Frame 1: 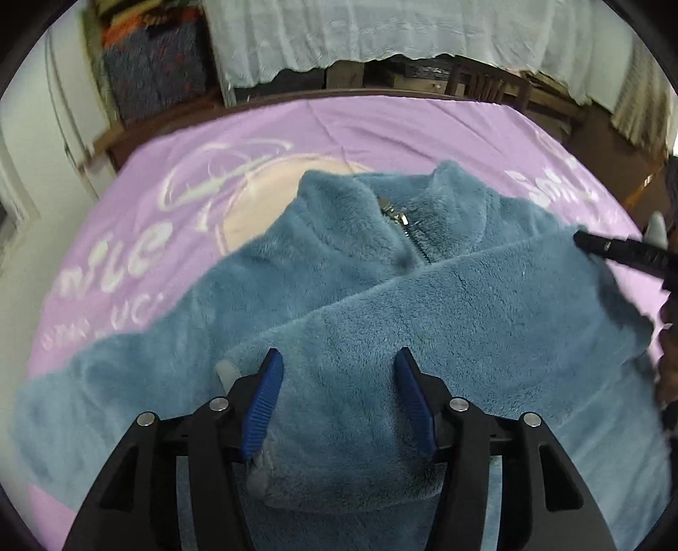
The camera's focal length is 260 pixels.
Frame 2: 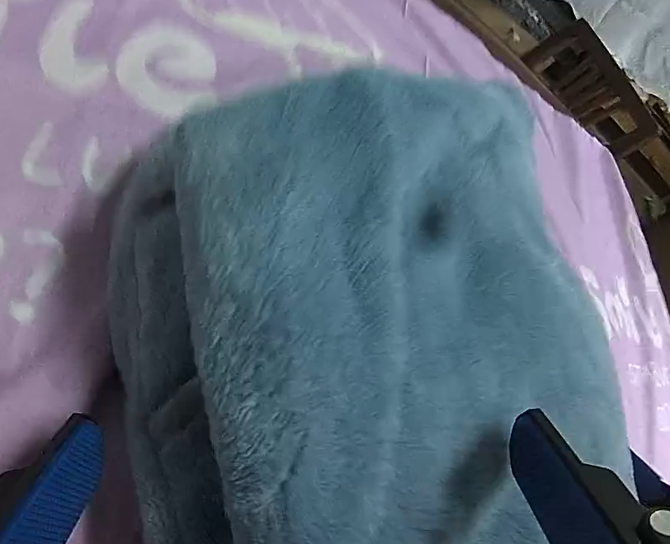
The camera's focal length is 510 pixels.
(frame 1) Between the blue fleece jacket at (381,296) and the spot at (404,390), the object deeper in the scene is the blue fleece jacket at (381,296).
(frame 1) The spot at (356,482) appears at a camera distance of 3.5 inches.
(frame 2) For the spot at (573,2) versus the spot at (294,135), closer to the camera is the spot at (294,135).
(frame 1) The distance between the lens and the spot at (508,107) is 16.9 inches.
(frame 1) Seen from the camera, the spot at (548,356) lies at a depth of 4.4 inches.
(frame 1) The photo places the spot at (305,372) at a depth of 4.5 inches.
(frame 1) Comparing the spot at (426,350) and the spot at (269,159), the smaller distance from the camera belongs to the spot at (426,350).
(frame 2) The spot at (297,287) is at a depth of 4.2 inches.
